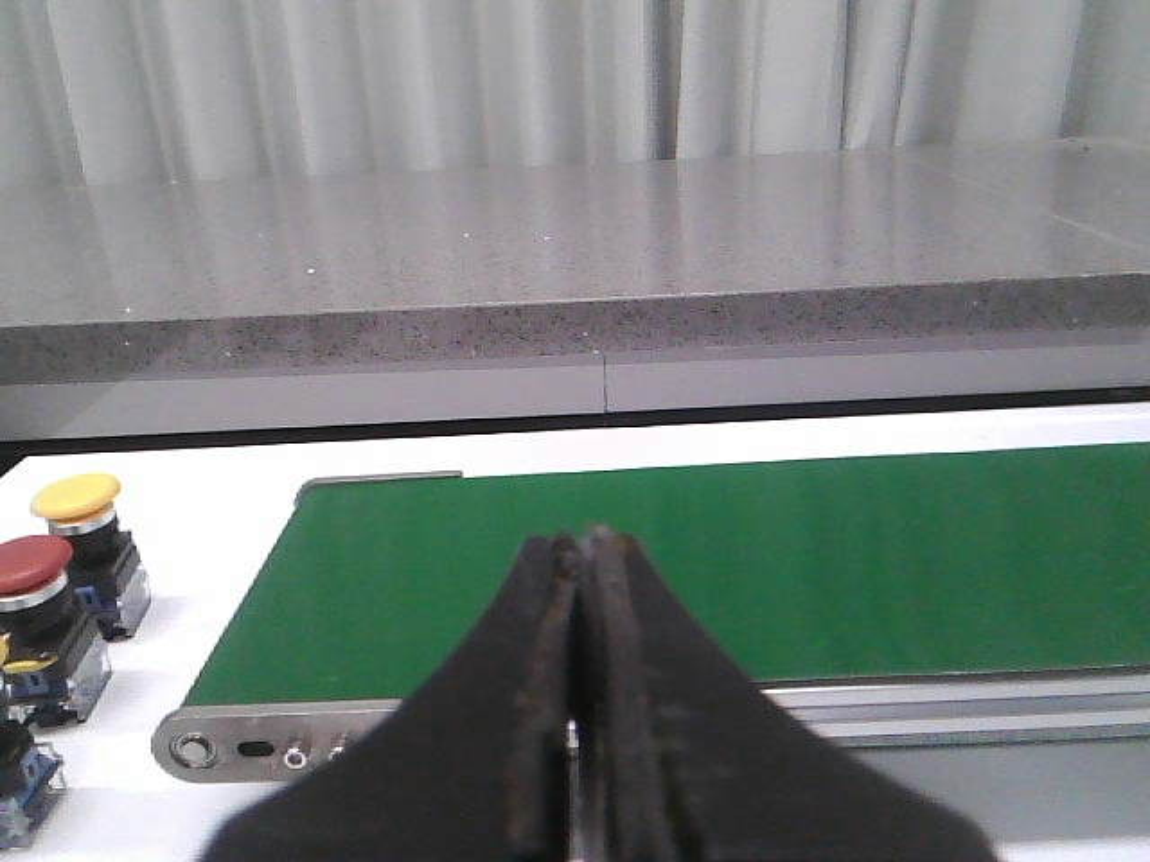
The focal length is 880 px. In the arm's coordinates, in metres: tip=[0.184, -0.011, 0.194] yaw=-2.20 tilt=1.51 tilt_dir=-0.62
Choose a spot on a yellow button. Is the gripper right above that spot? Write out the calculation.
Yellow button: pixel (78, 500)
Where the gripper would land: below the picture
Gap right in the picture ≈ -0.227 m
Gap up in the picture ≈ 0.264 m
Picture right, in the arm's axes = (cos(yaw), sin(yaw)) = (cos(-2.20), sin(-2.20)) = (-0.589, -0.808)
Picture up, in the arm's axes = (-sin(yaw), cos(yaw)) = (0.808, -0.589)
Move = gap right × picture right + gap up × picture up = -0.227 × (-0.589, -0.808) + 0.264 × (0.808, -0.589) = (0.347, 0.028) m
Target = tip + move = (0.184, -0.011) + (0.347, 0.028) = (0.531, 0.017) m
Length of the move = √(0.347² + 0.028²) = 0.348 m
Lined up (within 0.02 m)? 0.348 ≥ 0.02, so no
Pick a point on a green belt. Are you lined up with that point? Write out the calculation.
Green belt: pixel (719, 555)
Where the gripper would land: below the picture
Gap right in the picture ≈ 0.058 m
Gap up in the picture ≈ 0.202 m
Picture right, in the arm's axes = (cos(yaw), sin(yaw)) = (cos(-2.20), sin(-2.20)) = (-0.589, -0.808)
Picture up, in the arm's axes = (-sin(yaw), cos(yaw)) = (0.808, -0.589)
Move = gap right × picture right + gap up × picture up = 0.058 × (-0.589, -0.808) + 0.202 × (0.808, -0.589) = (0.129, -0.166) m
Target = tip + move = (0.184, -0.011) + (0.129, -0.166) = (0.313, -0.177) m
Length of the move = √(0.129² + (-0.166)²) = 0.210 m
Lined up (within 0.02 m)? 0.210 ≥ 0.02, so no
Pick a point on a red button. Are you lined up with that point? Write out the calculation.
Red button: pixel (31, 568)
Where the gripper would land: below the picture
Gap right in the picture ≈ -0.216 m
Gap up in the picture ≈ 0.207 m
Picture right, in the arm's axes = (cos(yaw), sin(yaw)) = (cos(-2.20), sin(-2.20)) = (-0.589, -0.808)
Picture up, in the arm's axes = (-sin(yaw), cos(yaw)) = (0.808, -0.589)
Move = gap right × picture right + gap up × picture up = -0.216 × (-0.589, -0.808) + 0.207 × (0.808, -0.589) = (0.294, 0.053) m
Target = tip + move = (0.184, -0.011) + (0.294, 0.053) = (0.478, 0.042) m
Length of the move = √(0.294² + 0.053²) = 0.299 m
Lined up (within 0.02 m)? 0.299 ≥ 0.02, so no
